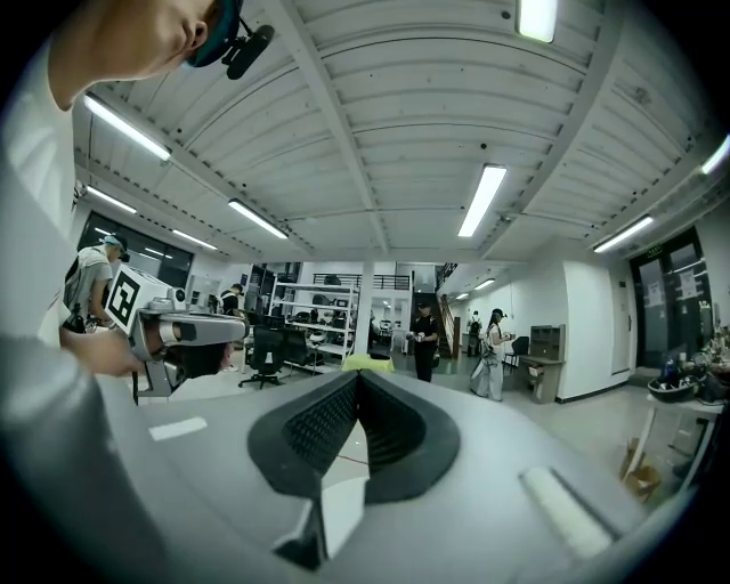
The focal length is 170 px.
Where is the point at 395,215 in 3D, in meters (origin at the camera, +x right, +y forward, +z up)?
(0.504, 2.599, 1.160)

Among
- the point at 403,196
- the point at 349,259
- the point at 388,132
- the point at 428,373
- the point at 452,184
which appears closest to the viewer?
the point at 388,132

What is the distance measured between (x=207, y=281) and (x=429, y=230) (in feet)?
21.704

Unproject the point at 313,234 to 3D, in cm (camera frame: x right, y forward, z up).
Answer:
(-106.9, 349.0, 113.4)

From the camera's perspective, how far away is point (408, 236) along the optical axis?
3.184 m

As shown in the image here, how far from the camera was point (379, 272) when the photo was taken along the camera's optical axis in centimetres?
586.5

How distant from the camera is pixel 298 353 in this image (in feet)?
9.064

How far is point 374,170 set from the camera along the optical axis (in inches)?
70.07

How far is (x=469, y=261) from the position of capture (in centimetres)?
329.0

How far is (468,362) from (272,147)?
571.9 centimetres

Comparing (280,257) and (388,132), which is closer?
(388,132)

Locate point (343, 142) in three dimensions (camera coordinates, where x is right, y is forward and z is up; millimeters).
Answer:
(-173, 1251, 1290)

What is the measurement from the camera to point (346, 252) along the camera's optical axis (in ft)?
13.503

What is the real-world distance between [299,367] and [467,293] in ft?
17.139

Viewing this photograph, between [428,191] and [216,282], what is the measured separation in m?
6.662

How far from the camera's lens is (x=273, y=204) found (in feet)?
8.141

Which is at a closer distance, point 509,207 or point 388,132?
point 388,132

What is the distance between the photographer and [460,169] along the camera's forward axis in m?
1.548

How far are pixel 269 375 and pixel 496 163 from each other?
438.5cm

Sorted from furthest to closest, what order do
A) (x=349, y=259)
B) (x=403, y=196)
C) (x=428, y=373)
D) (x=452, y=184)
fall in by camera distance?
(x=349, y=259)
(x=428, y=373)
(x=403, y=196)
(x=452, y=184)

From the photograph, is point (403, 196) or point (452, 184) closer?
point (452, 184)

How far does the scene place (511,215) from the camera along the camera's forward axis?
1690 millimetres

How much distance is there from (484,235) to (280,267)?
6.480 m
